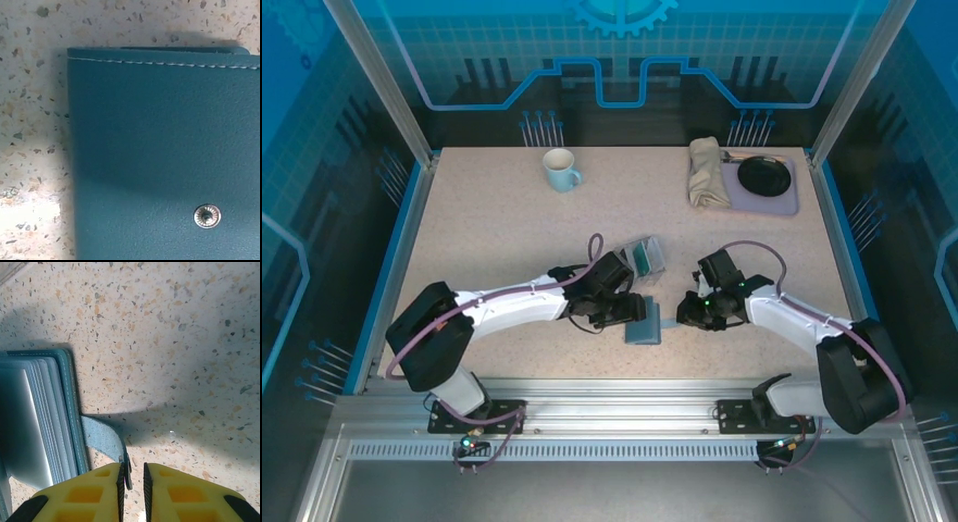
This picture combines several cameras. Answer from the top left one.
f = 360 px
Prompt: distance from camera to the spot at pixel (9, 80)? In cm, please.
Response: It's 12.0 centimeters away.

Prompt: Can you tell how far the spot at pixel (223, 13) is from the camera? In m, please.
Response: Depth: 0.148 meters.

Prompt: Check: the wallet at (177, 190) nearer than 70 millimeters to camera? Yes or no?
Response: no

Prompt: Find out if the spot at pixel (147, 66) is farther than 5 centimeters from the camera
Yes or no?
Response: yes

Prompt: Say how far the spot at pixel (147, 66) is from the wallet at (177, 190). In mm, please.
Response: They're about 42 millimeters apart.

